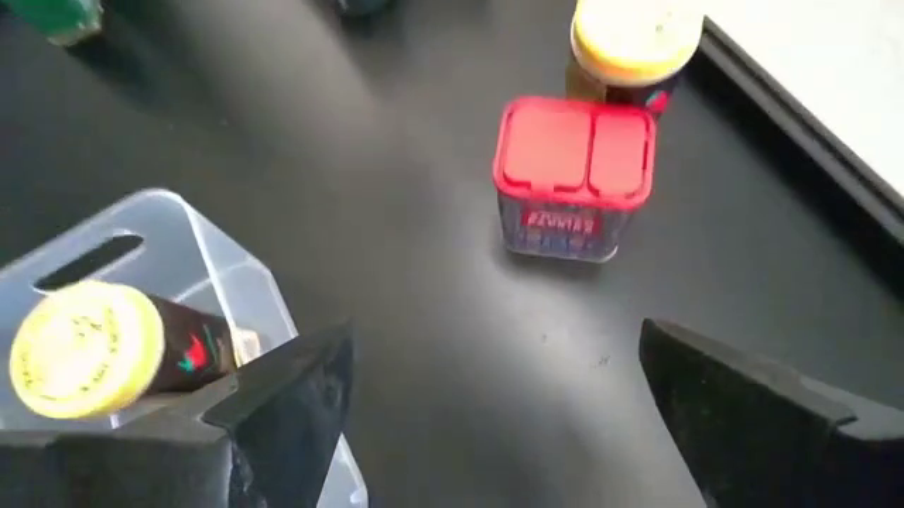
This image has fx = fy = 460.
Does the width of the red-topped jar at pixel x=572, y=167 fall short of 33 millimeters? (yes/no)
No

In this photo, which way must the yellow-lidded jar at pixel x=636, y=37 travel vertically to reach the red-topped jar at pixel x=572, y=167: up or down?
down

